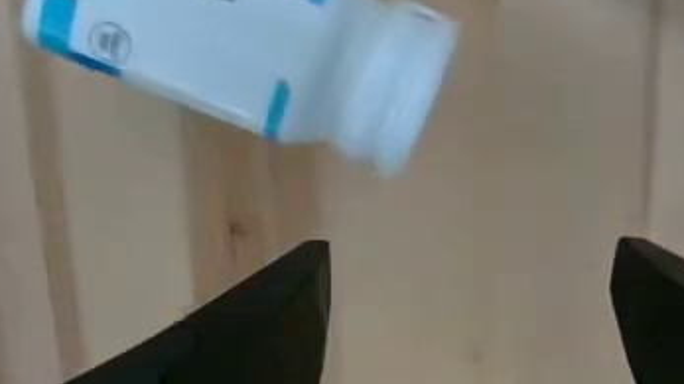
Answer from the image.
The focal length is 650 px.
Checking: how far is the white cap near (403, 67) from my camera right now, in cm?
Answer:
14 cm.
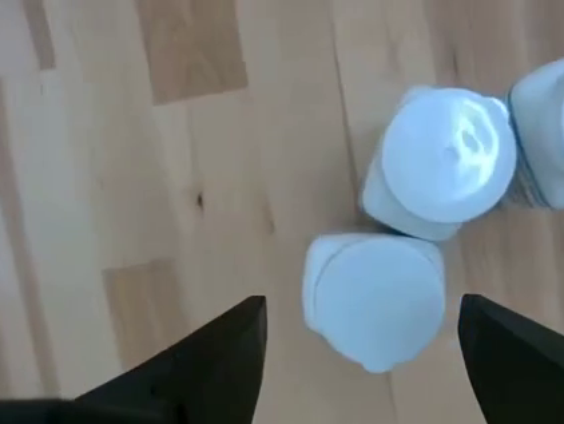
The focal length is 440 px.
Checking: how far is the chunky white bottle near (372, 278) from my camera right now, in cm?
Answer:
12 cm.
